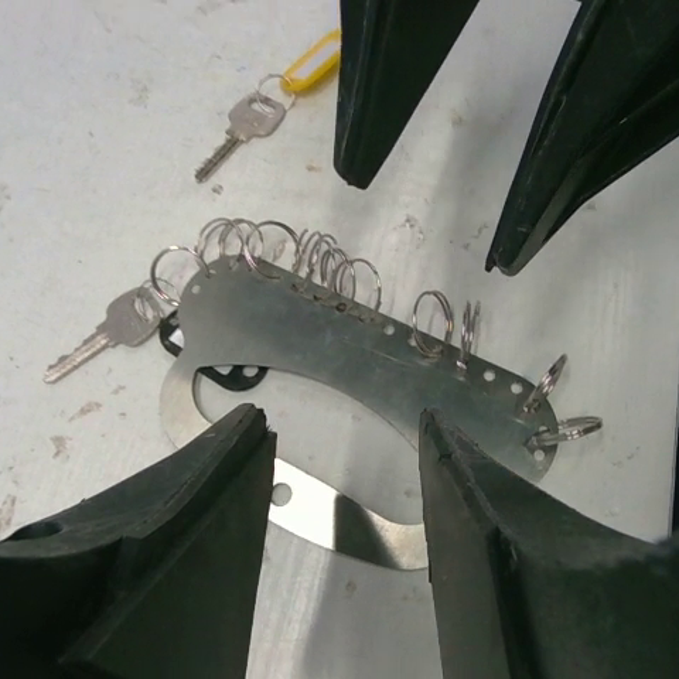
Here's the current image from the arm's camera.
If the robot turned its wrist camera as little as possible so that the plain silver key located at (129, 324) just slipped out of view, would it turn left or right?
right
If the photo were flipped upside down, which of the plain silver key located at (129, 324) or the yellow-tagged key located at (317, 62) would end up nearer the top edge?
the plain silver key
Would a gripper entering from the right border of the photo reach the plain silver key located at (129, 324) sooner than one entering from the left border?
no
